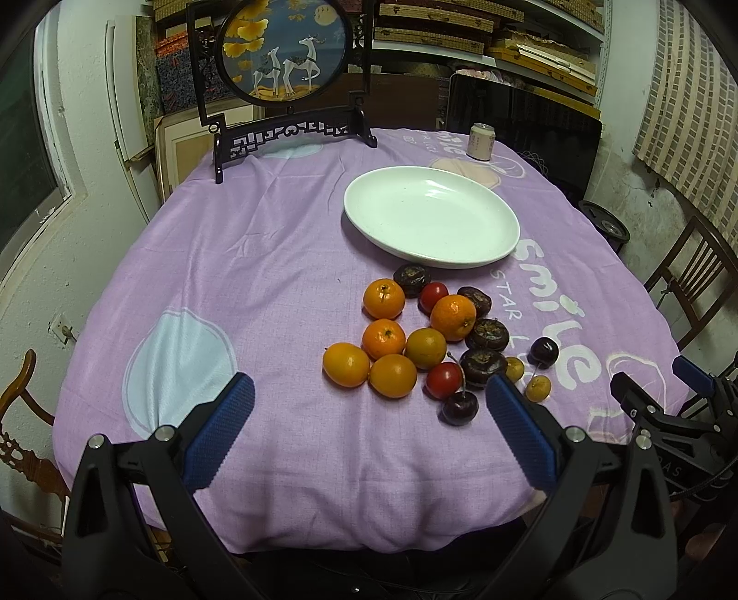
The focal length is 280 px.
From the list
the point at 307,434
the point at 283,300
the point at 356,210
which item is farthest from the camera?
the point at 356,210

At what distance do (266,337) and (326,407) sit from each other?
3.61 inches

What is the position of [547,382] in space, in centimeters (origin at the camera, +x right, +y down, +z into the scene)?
(16.4, 8.2, 21.5)

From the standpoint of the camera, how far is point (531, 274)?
341mm

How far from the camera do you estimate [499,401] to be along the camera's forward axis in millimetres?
94

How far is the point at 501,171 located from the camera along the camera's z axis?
57.2 centimetres

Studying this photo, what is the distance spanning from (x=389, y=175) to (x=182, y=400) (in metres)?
0.439

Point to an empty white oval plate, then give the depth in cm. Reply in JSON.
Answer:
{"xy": [431, 216], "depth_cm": 40.8}

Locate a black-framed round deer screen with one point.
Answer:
[283, 48]

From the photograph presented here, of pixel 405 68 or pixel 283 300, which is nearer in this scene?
pixel 283 300

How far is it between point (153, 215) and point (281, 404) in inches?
63.58

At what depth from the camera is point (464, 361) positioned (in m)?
0.231

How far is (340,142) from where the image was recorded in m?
0.653

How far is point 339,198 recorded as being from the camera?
1.440 ft

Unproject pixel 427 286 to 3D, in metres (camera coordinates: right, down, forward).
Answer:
(0.060, -0.007, 0.287)

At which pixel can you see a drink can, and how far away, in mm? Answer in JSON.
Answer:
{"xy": [481, 141], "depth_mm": 584}

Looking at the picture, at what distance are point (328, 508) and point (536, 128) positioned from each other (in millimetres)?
1619

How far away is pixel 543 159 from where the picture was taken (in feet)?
3.920

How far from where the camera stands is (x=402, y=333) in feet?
0.817

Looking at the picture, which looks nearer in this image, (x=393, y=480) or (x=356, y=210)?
(x=393, y=480)
